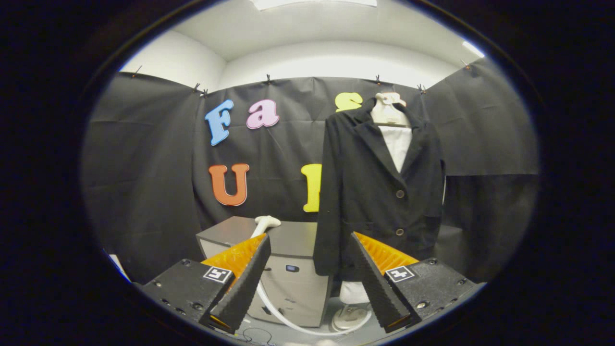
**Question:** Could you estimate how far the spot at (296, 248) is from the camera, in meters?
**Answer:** Around 0.439 m

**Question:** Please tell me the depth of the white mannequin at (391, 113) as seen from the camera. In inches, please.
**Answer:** Around 16.6 in

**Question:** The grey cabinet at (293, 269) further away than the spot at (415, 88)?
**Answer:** No

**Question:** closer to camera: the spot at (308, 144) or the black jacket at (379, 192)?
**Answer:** The black jacket at (379, 192)

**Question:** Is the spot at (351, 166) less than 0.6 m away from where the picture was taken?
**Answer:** Yes

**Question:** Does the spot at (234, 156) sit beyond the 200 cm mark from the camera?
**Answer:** No

